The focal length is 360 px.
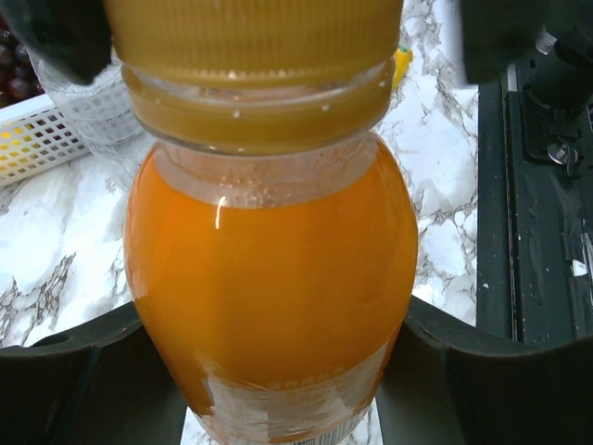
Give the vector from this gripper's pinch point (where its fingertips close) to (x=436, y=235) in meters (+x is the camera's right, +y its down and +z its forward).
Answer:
(0.139, -0.010, 0.200)

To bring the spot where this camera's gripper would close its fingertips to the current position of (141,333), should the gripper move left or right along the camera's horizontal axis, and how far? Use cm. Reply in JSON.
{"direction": "left", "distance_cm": 3.1}

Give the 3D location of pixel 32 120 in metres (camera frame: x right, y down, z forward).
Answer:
(-0.242, -0.096, 0.326)

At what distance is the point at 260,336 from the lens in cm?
5.8

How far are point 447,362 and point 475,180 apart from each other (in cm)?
36.2

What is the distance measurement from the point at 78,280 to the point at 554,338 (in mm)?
425

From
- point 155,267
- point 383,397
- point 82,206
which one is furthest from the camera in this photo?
point 82,206

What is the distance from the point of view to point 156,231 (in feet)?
0.199

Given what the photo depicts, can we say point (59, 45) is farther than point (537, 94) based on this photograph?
No

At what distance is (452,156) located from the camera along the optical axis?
39.5cm

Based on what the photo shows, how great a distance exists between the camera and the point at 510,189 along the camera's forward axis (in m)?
0.379

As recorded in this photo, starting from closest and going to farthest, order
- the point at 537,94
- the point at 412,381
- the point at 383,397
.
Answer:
the point at 412,381 < the point at 383,397 < the point at 537,94

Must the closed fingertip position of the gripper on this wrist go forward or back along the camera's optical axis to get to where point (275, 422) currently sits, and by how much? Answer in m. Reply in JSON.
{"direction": "back", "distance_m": 0.073}

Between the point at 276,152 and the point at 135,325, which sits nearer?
the point at 276,152

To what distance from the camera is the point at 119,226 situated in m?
0.364

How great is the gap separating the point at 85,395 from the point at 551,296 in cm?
36.7

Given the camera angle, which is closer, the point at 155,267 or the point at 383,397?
the point at 155,267

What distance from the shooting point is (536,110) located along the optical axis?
0.413 m

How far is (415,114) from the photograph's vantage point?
426 mm

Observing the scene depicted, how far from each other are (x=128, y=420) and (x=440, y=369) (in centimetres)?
6.8

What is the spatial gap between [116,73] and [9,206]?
0.234 metres

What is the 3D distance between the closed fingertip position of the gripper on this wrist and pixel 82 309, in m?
0.263

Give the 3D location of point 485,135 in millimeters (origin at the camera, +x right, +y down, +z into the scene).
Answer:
(215, -105, 416)

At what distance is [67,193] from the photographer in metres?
0.386

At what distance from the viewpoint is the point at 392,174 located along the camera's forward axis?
0.071 meters

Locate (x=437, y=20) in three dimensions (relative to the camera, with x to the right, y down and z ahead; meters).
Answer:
(0.198, -0.294, 0.512)

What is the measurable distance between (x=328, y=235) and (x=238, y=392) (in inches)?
1.37
